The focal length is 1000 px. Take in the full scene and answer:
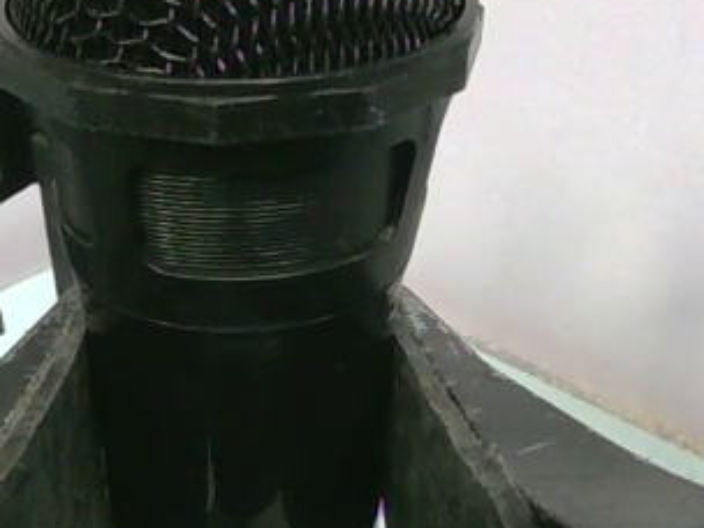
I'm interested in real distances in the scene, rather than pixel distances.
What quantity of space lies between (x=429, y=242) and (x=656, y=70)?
23.9 cm

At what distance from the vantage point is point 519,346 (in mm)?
789

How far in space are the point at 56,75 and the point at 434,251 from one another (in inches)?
28.45

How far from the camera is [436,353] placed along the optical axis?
111 mm

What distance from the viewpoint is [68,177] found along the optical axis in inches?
4.01

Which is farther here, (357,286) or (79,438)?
(357,286)

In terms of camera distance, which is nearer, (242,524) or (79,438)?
(79,438)

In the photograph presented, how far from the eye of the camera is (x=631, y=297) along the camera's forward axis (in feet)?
2.325

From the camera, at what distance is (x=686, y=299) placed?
0.682 m

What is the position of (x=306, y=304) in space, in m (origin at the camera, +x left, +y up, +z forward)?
(0.005, -0.004, 0.106)

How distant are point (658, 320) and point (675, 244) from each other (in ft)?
0.194

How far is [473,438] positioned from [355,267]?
0.082 ft

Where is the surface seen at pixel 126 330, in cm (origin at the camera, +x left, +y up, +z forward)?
(2.5, -0.7, 10.9)

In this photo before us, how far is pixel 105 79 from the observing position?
0.089m

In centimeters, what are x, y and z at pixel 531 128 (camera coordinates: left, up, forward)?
(-12.3, 9.5, 70.5)

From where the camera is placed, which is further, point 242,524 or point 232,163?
point 242,524

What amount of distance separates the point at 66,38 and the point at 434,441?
0.165 ft

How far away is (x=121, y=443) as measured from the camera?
87 millimetres

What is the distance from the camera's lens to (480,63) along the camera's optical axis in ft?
2.337

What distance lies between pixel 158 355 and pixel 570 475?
46mm

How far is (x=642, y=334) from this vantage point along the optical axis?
716 mm
